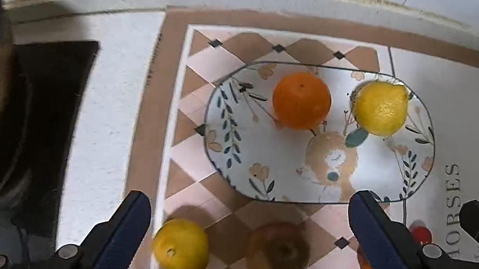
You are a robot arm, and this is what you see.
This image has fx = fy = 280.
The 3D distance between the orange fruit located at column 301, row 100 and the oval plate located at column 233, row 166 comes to 9.6 centimeters.
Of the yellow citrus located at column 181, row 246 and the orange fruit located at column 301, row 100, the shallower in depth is the yellow citrus.
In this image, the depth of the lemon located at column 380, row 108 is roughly 26.6 centimeters.
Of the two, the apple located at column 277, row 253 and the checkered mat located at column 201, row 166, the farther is the checkered mat.
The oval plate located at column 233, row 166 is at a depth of 28.5 centimeters.
